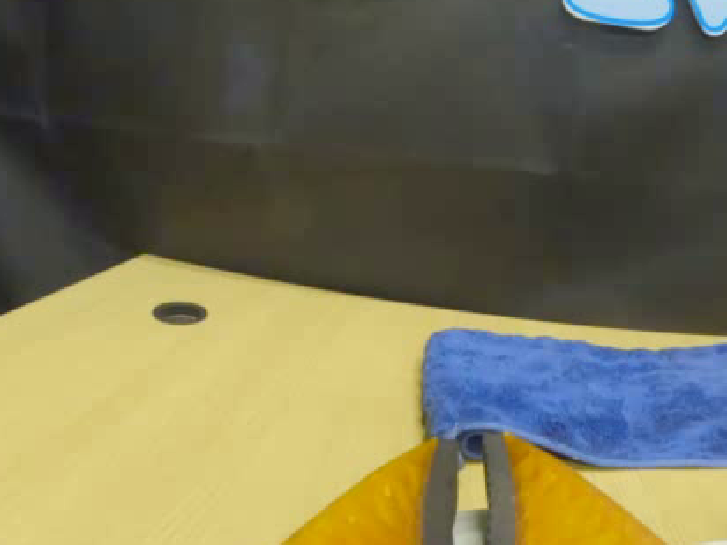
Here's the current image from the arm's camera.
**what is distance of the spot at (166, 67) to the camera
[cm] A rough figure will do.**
60 centimeters

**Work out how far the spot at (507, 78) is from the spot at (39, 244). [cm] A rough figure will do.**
67 centimeters

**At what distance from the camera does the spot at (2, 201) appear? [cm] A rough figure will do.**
69 centimeters

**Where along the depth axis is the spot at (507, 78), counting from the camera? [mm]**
551 millimeters

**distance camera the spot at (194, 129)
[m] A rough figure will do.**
0.64 meters

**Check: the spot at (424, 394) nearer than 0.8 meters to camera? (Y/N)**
Y

